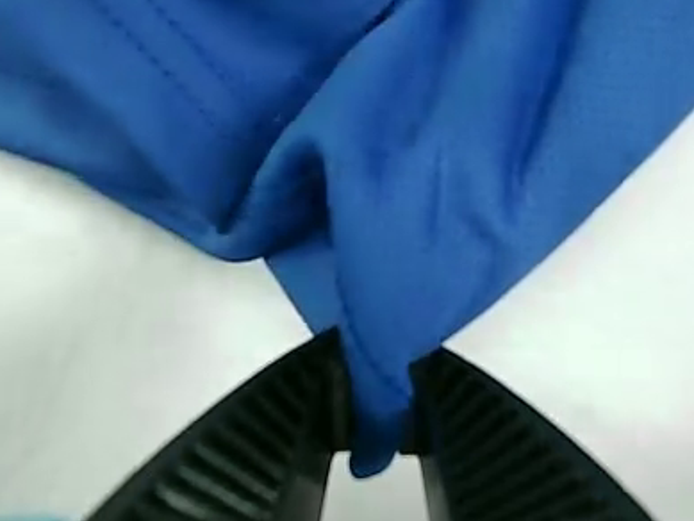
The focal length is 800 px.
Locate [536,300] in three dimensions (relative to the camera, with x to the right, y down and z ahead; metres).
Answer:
(0.047, 0.010, 0.196)

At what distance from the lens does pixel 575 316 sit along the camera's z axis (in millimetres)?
199

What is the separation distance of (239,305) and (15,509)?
0.083m

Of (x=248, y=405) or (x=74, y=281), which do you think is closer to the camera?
(x=248, y=405)

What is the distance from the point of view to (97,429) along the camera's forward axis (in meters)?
0.209

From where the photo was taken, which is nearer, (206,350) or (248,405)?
(248,405)

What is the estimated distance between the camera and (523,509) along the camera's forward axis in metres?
0.091

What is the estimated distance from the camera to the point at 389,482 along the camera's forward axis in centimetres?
22.1

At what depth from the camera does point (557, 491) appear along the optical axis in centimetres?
9.3

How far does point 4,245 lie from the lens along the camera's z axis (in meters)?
0.186

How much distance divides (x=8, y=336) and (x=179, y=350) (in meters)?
0.039

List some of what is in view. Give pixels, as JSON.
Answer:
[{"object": "blue shirt", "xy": [441, 40]}]

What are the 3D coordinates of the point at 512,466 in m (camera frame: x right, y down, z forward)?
(0.020, 0.025, 0.099)

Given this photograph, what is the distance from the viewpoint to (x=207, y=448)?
0.102 m

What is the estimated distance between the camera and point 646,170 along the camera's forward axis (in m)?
0.181

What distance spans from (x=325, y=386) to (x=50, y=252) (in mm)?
95

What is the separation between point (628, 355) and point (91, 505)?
14.6 cm
